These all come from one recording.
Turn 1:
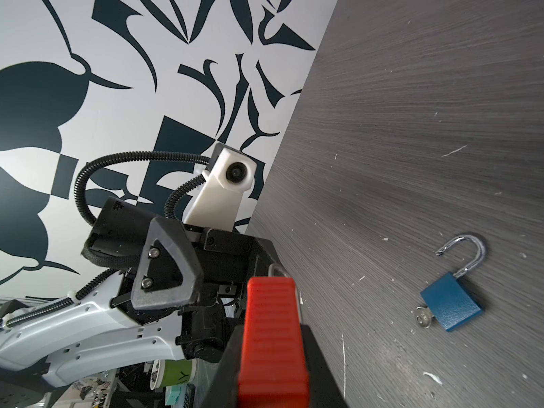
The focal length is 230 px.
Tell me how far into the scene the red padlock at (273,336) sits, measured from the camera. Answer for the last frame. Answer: 74 millimeters
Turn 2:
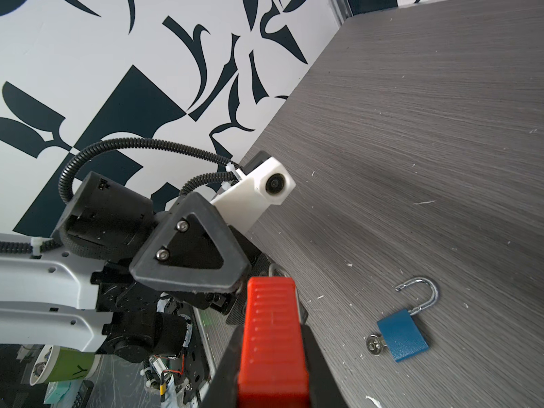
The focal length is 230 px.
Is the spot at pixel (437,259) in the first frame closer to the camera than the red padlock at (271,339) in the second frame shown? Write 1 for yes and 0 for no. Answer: 0
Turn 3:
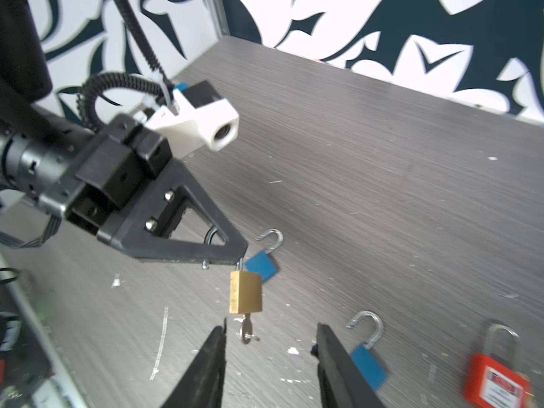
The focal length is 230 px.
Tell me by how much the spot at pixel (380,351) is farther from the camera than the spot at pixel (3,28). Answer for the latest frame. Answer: 150 millimeters
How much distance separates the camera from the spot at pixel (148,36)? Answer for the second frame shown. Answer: 471 millimeters
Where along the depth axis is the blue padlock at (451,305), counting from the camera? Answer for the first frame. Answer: 202 millimeters
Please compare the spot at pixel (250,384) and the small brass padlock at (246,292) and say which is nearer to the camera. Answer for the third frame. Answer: the small brass padlock at (246,292)
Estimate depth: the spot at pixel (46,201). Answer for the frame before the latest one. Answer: 504 millimeters
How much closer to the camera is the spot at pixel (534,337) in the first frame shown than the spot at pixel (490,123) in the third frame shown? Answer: 243 millimeters
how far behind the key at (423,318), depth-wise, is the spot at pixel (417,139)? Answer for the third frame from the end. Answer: 66 millimeters
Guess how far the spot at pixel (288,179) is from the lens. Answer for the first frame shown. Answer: 543 millimeters
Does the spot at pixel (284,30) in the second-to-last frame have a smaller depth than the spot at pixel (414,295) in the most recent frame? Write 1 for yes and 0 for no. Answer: 0
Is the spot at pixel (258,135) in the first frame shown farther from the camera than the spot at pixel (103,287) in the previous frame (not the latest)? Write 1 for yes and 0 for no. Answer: 1
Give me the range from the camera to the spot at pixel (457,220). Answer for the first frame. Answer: 229 millimeters
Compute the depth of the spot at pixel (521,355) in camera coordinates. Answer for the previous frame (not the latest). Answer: 185 millimeters
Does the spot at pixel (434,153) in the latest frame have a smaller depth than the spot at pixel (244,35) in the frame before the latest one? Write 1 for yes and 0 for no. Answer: 1
